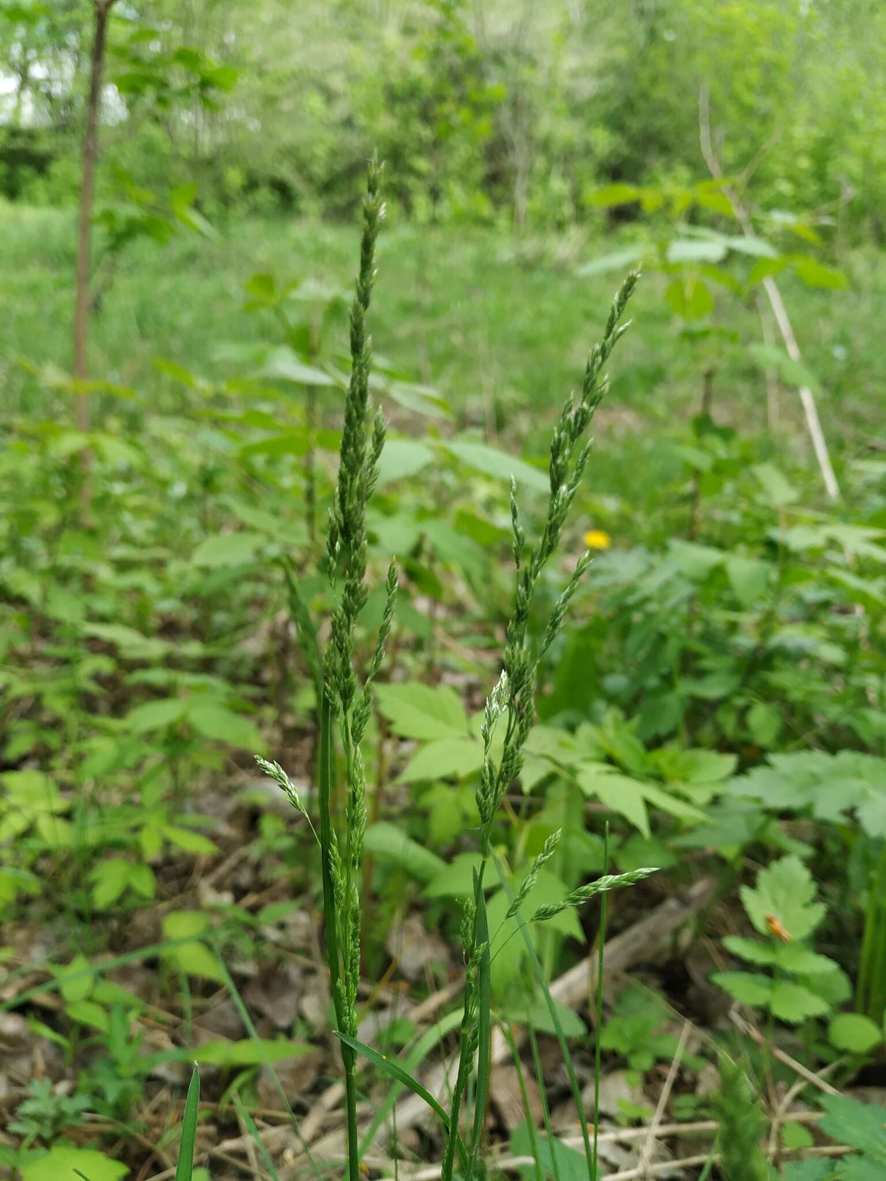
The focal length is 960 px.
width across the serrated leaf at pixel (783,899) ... 3.7 cm.
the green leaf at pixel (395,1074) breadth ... 0.4 cm.
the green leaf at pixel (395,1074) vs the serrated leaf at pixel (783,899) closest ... The green leaf.
